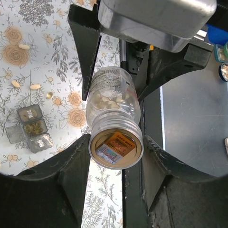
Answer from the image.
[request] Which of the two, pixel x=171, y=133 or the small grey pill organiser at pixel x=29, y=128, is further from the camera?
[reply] pixel x=171, y=133
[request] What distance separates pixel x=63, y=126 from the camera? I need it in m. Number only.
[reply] 0.388
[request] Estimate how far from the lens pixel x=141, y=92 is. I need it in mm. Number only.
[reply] 195
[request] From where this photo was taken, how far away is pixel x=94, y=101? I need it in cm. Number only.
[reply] 16.5
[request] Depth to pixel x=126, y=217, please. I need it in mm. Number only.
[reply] 418
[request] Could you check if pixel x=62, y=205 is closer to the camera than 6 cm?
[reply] No
